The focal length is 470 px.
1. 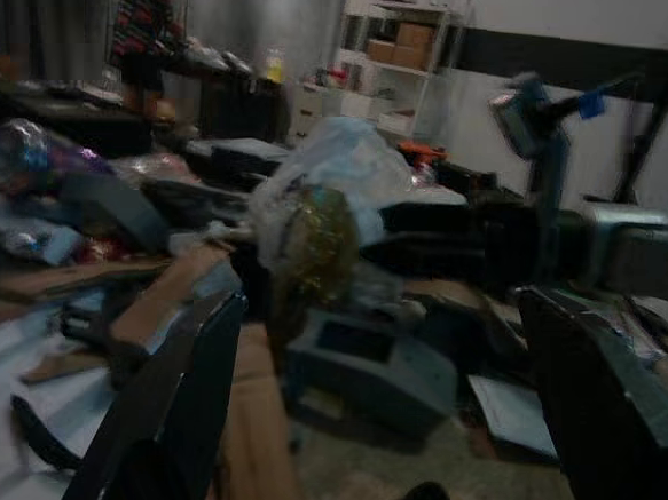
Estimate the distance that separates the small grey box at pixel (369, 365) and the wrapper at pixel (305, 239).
about 0.093m
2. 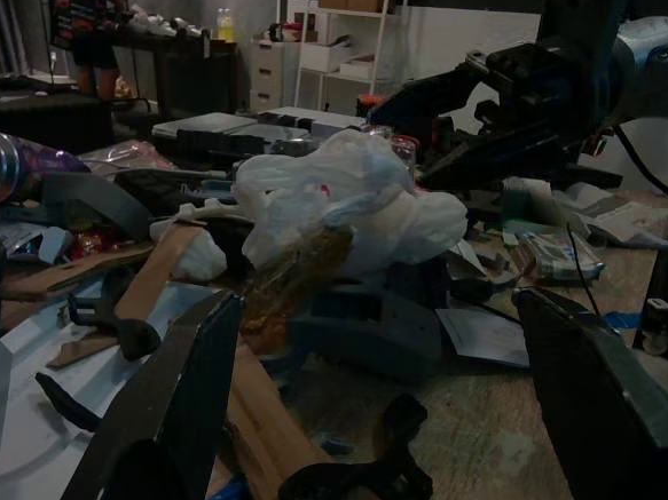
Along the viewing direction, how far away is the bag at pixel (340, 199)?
about 0.300m
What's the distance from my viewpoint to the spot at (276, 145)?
about 0.563m
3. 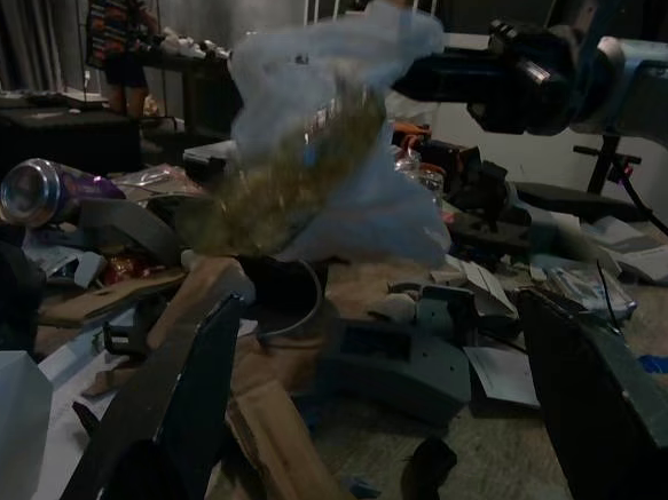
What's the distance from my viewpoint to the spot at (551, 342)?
about 0.093m
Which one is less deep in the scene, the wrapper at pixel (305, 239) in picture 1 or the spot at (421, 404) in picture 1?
the spot at (421, 404) in picture 1
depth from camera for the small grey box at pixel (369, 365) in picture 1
about 0.268m
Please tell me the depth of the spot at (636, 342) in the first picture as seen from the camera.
about 0.408m
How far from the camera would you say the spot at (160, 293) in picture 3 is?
about 0.376m
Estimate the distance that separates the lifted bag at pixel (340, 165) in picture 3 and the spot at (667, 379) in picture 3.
about 0.322m
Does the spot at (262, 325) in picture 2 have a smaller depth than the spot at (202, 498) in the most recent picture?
no
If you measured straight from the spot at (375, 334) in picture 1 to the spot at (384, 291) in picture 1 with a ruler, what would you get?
about 0.046m
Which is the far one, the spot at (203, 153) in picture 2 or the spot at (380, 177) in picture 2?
the spot at (203, 153) in picture 2
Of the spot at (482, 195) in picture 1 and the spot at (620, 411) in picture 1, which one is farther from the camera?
the spot at (482, 195) in picture 1
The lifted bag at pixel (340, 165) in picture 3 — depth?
about 0.237m
